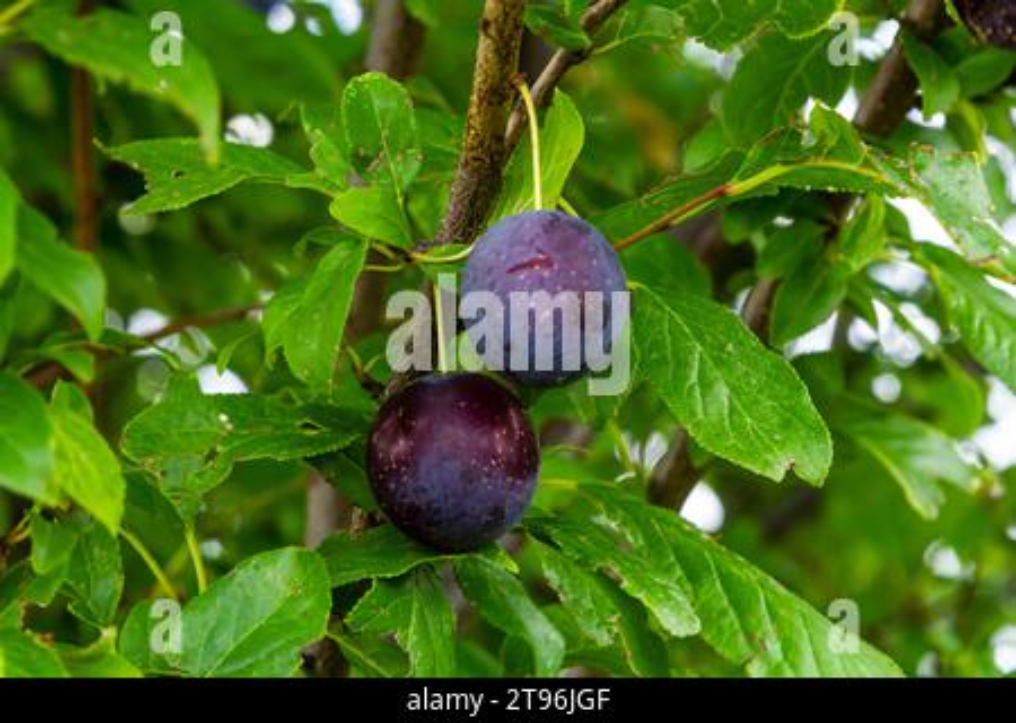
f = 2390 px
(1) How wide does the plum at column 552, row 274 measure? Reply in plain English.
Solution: That'd be about 1.1in.
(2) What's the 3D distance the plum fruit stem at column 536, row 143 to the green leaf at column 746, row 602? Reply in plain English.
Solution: My estimate is 3.7in.
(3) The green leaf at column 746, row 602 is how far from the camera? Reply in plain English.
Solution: It's about 17.2in away.
